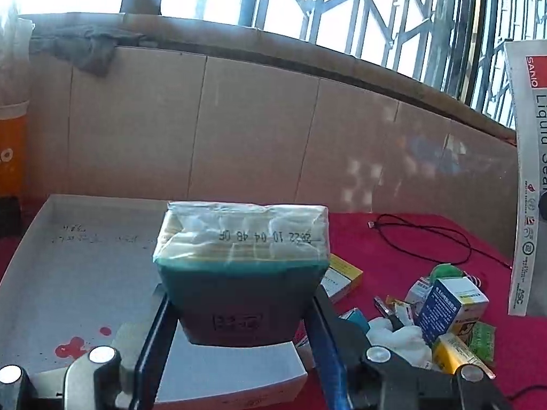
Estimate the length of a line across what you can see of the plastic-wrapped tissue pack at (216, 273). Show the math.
True size ~ 4.8 cm
Endpoints: (159, 272), (321, 277)
Size in the image = sqrt((321 - 159)**2 + (277 - 272)**2) = 162 px
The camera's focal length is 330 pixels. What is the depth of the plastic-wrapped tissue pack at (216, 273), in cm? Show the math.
Distance from the camera = focal length * true size / size in the image = 330 * 4.8 / 162 = 9.8 cm
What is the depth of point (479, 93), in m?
0.88
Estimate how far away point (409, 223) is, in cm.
65.3
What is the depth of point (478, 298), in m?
0.27
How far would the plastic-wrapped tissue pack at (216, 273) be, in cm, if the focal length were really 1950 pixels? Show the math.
Distance from the camera = focal length * true size / size in the image = 1950 * 4.8 / 162 = 57.8 cm
